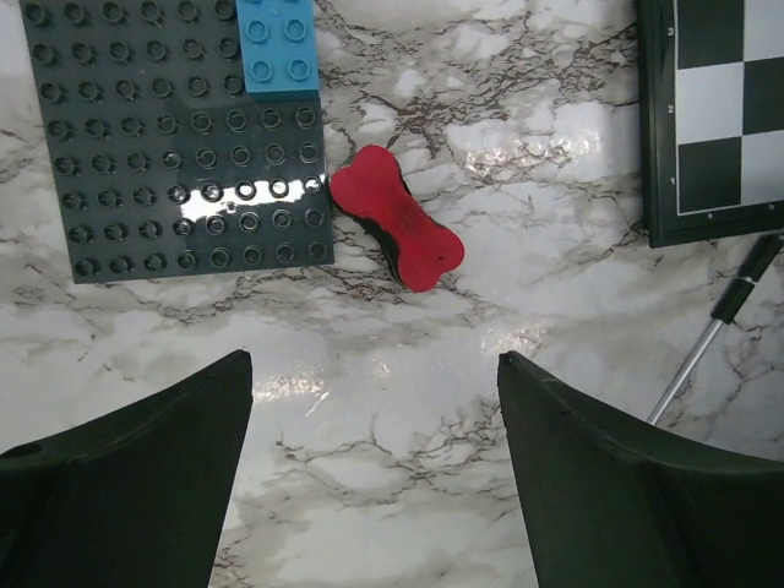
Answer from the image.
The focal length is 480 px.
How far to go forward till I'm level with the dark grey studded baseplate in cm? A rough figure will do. 12cm.
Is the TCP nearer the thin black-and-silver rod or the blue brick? The blue brick.
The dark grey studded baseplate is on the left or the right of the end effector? Left.
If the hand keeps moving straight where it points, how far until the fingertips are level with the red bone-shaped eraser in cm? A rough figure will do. 10cm.
